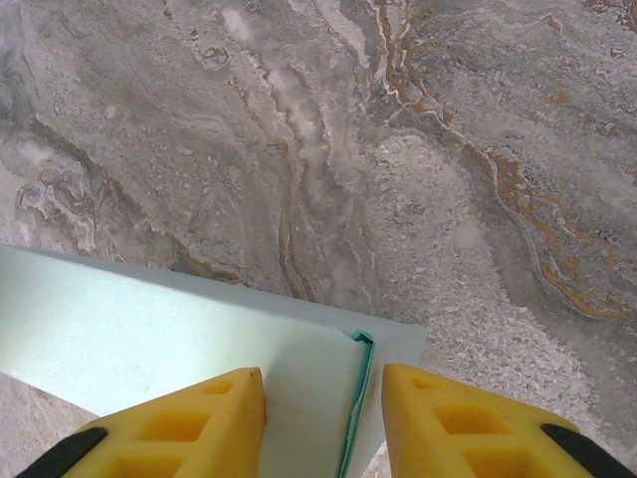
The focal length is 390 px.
Prompt: how far away is the point at (67,384) from the camera in this shot
[cm] Number only.
Response: 12

Prompt: Is the point at (148,217) in excess of 30 centimeters from the lens?
Response: no

Prompt: Of the point at (421,357) and the point at (271,338), which lies nearer to the camera?
Response: point at (271,338)

Prompt: What's the range from the camera to the point at (613,317)? [cm] Number only.
Response: 16

Prompt: At what distance from the camera does the point at (328,134) appear? [cm] Number only.
Response: 22

Prompt: Depth to the point at (36,128), please. [cm] Number only.
Response: 31

Prompt: Judging from the image, how far is the point at (613,317) from the point at (328,134)? [cm] Number only.
Response: 16

